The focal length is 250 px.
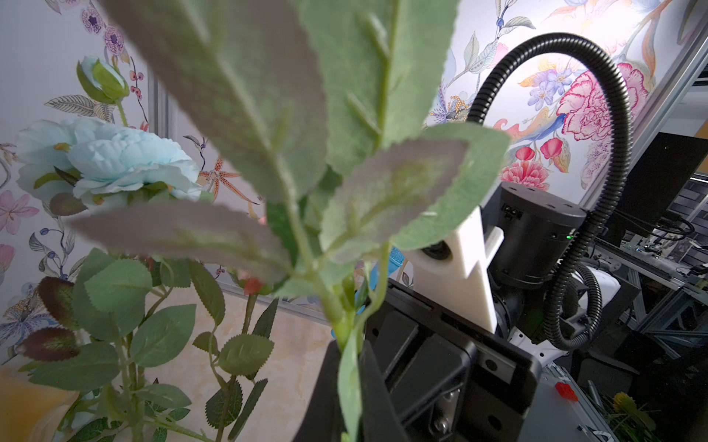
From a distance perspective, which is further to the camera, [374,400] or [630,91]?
[630,91]

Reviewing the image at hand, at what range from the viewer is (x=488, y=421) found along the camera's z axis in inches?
5.10

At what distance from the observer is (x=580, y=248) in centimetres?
15.5

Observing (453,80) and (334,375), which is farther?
(453,80)

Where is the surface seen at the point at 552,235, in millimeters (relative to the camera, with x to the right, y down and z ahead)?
(129, 12, 158)

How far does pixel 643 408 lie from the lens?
1.174 metres

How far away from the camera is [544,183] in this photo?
0.604 metres

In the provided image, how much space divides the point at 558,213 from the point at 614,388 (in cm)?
181.0

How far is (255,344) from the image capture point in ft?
0.575

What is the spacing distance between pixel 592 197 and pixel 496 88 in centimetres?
67.7

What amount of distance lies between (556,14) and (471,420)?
0.680 m

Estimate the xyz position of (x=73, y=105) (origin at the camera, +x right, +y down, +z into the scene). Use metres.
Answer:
(-0.479, -0.179, 0.428)

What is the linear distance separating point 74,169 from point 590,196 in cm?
88.8

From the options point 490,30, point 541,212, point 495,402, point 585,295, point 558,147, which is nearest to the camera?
point 495,402

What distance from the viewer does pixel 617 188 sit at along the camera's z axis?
0.149 metres

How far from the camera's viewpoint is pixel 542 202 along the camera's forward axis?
0.528 feet

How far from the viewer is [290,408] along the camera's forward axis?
0.486 m

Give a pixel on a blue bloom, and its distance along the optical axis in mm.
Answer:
(111, 161), 150 mm
